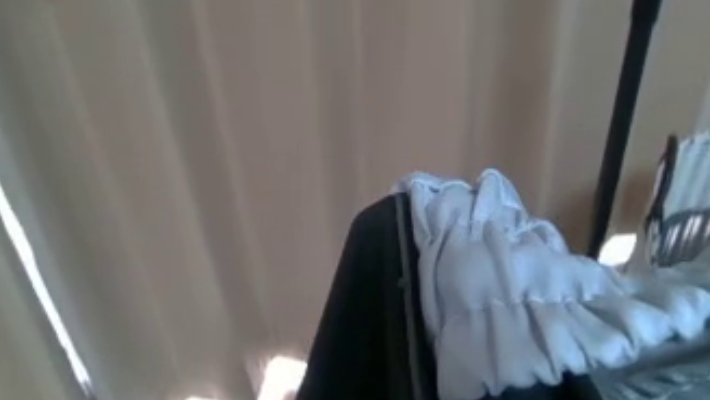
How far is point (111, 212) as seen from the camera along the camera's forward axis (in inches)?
34.39

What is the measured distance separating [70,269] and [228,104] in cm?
28.8

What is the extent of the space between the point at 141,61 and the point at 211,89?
0.285 feet

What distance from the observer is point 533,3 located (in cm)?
96.3

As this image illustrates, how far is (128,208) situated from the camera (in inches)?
34.63

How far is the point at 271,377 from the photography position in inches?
45.23

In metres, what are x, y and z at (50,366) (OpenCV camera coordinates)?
(-0.410, 0.225, 0.934)

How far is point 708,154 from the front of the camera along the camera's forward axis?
3.258 feet

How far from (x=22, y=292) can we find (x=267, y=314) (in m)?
0.349

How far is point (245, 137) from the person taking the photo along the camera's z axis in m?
0.892

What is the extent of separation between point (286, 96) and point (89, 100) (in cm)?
22.9

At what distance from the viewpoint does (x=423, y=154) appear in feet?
3.345

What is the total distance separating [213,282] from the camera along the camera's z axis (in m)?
0.981

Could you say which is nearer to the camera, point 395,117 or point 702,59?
point 395,117

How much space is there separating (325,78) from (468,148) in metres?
0.270

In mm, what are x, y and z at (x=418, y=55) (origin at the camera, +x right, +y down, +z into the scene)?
(82, -189, 931)

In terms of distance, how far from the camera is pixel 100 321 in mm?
940

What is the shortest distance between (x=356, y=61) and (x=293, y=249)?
28.8 centimetres

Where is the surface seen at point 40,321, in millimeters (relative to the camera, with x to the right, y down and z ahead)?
(-405, 156, 894)

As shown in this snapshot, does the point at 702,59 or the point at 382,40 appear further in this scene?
the point at 702,59
